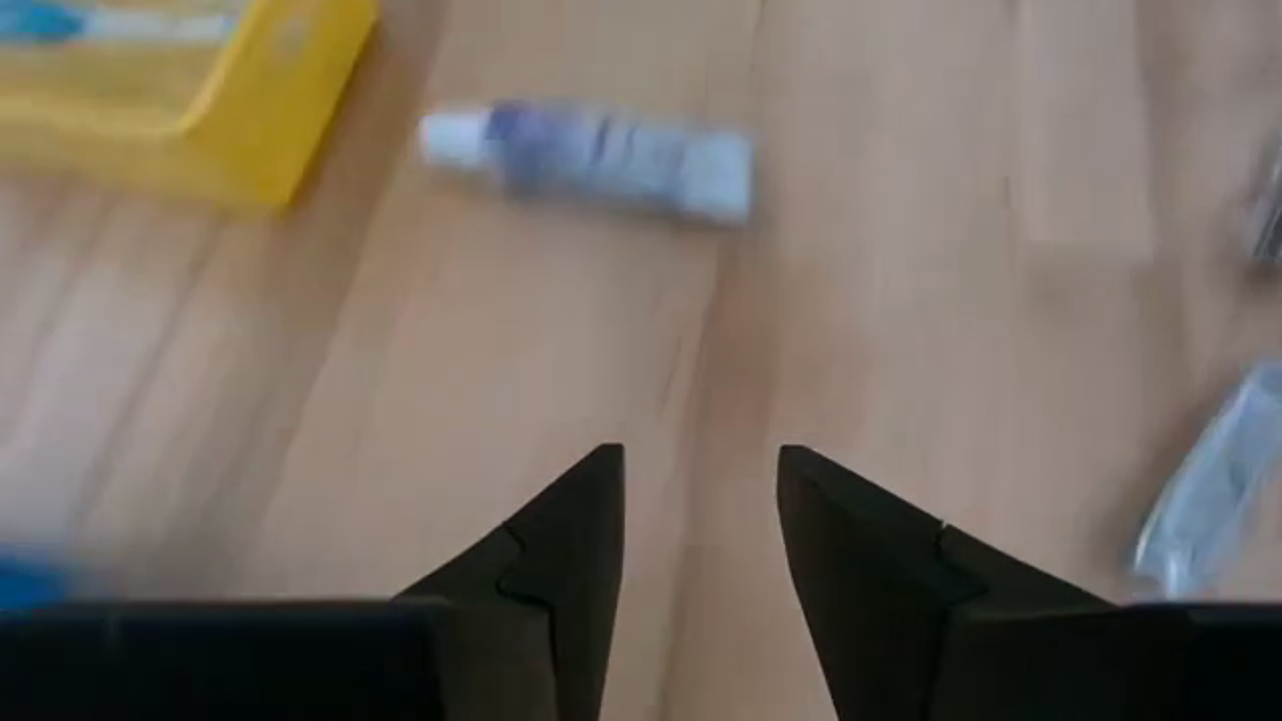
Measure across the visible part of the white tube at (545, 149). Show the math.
Real size ≈ 10.2 cm
Opposite edges: (420, 132), (753, 178)
Size in the image = √((753 - 420)² + (178 - 132)²) = 336 px
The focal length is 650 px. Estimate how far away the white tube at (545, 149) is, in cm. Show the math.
Distance from the camera = focal length · real size / size in the image = 650 · 10.2 / 336 = 19.7 cm
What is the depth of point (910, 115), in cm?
21.8
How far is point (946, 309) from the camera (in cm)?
19.4
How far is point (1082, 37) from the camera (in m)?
0.23
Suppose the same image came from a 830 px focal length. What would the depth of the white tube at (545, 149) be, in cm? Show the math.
Distance from the camera = focal length · real size / size in the image = 830 · 10.2 / 336 = 25.2 cm
